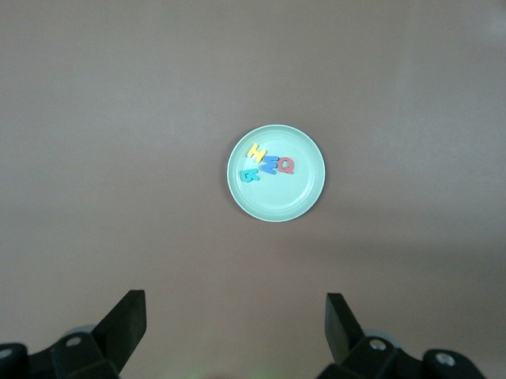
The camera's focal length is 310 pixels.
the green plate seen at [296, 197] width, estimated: 0.20 m.
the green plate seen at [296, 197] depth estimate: 0.65 m.
